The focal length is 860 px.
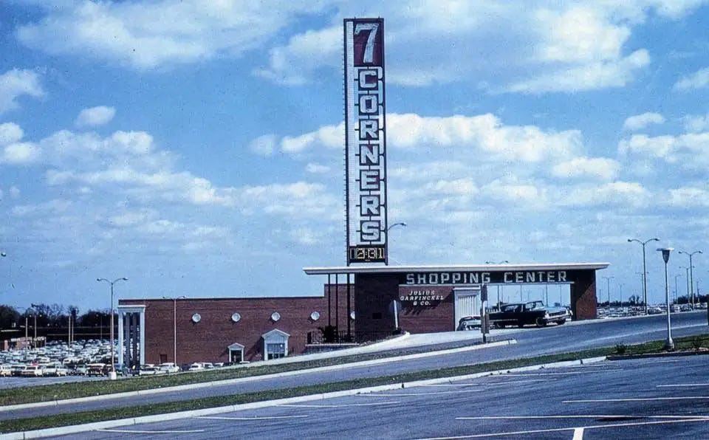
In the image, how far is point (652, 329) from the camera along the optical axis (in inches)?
1618

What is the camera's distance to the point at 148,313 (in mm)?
77250

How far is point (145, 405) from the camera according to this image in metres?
23.3

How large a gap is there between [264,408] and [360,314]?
35085 mm

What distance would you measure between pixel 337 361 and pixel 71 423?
746 inches

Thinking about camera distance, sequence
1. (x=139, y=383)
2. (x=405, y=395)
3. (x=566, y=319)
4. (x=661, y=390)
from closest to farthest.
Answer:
(x=661, y=390) < (x=405, y=395) < (x=139, y=383) < (x=566, y=319)

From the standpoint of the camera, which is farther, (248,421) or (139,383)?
(139,383)

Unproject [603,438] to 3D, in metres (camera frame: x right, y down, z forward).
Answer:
(3.51, 3.08, 12.17)

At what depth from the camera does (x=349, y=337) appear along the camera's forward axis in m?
56.7

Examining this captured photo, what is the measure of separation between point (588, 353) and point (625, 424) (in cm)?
1673

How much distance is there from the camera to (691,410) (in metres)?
14.2

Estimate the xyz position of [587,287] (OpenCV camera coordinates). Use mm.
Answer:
(16216, 4703, 59938)

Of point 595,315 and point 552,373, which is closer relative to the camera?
point 552,373

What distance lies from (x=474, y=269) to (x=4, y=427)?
141 feet

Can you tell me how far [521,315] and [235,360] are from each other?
32013 mm

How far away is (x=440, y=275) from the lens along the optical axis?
5878 cm

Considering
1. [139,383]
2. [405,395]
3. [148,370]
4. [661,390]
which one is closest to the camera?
[661,390]

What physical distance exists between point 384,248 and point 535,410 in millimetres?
41141

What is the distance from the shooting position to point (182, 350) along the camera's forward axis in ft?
254

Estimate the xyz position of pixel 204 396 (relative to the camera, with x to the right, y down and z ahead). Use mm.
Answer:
(-4570, 5378, 26188)

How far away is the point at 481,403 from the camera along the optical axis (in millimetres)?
18000

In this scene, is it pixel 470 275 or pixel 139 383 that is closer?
pixel 139 383

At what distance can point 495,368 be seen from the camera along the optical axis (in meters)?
27.1
